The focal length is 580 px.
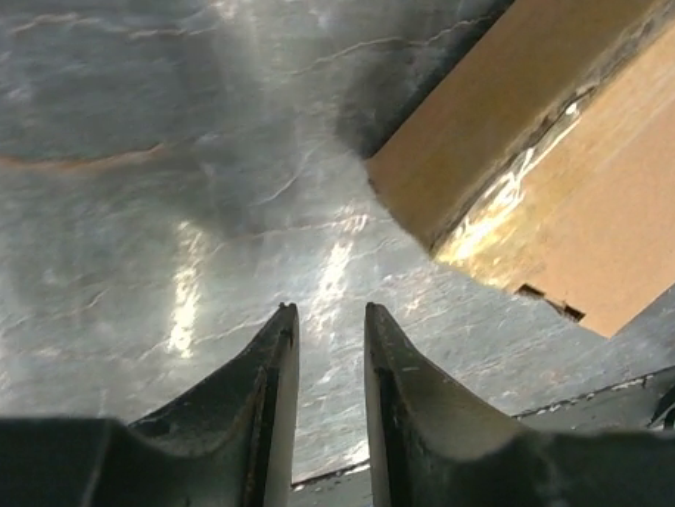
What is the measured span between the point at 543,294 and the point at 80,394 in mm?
132

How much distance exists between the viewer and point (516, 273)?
0.143m

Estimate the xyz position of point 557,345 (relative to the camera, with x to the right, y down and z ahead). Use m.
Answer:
(0.109, 0.045, 0.285)

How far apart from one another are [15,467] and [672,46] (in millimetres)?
123

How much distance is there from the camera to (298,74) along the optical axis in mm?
120

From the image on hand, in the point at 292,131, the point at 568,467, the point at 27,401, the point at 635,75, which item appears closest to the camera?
the point at 568,467

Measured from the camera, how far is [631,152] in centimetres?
12.8

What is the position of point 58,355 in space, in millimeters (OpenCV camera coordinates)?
(-72, 26, 148)

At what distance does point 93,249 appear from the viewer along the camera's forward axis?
0.130m

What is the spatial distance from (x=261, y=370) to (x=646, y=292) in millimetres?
153

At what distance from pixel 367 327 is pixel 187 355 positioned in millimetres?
67

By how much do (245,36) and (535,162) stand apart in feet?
0.204

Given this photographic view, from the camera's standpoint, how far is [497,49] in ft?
0.407

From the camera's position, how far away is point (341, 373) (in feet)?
0.705

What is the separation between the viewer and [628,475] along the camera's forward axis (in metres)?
0.032

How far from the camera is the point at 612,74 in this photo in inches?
4.21

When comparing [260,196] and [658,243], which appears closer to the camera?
[260,196]

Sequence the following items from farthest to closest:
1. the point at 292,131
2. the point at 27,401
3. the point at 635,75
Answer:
the point at 27,401, the point at 292,131, the point at 635,75

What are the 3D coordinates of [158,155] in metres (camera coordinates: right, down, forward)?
(-0.037, -0.020, 0.120)

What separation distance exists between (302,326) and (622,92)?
113 mm

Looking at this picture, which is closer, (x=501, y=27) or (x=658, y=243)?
(x=501, y=27)

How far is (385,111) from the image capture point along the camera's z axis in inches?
5.40
